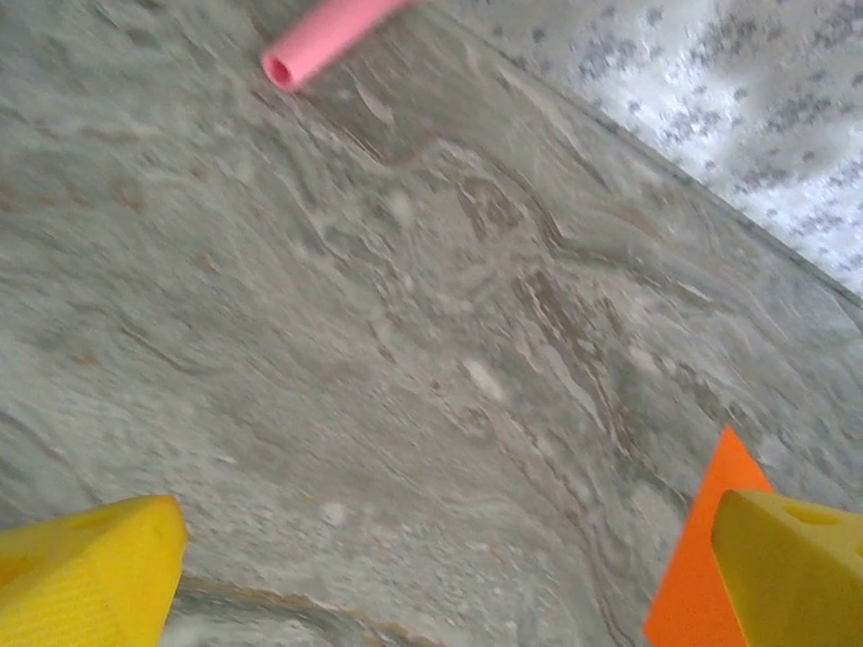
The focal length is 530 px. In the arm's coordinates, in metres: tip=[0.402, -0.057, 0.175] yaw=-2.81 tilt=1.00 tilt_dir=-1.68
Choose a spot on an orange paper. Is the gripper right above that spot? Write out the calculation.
Orange paper: at (691, 613)
Going straight down, the gripper lands at: (236, 541)
Error right in the image: about 0.297 m
Error up in the image: about -0.042 m
Image right, in the arm's axes = (cos(yaw), sin(yaw)) = (cos(-2.81), sin(-2.81)) = (-0.946, -0.326)
Image up, in the arm's axes = (-sin(yaw), cos(yaw)) = (0.326, -0.946)
Move = error right * image right + error up * image up = 0.297 * (-0.946, -0.326) + (-0.042) * (0.326, -0.946) = (-0.295, -0.057) m
New position = tip + move = (0.402, -0.057) + (-0.295, -0.057) = (0.107, -0.114) m
Length of the move = sqrt((-0.295)^2 + (-0.057)^2) = 0.300 m
Lined up (within 0.02 m)? 0.300 >= 0.02, so no
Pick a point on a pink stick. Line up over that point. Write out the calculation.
Pink stick: at (333, 26)
Going straight down, the gripper lands at: (236, 541)
Error right in the image: about 0.004 m
Error up in the image: about 0.262 m
Image right, in the arm's axes = (cos(yaw), sin(yaw)) = (cos(-2.81), sin(-2.81)) = (-0.946, -0.326)
Image up, in the arm's axes = (-sin(yaw), cos(yaw)) = (0.326, -0.946)
Move = error right * image right + error up * image up = 0.004 * (-0.946, -0.326) + 0.262 * (0.326, -0.946) = (0.082, -0.249) m
New position = tip + move = (0.402, -0.057) + (0.082, -0.249) = (0.484, -0.306) m
Length of the move = sqrt(0.082^2 + (-0.249)^2) = 0.262 m
Already lined up (within 0.02 m)? 0.262 >= 0.02, so no
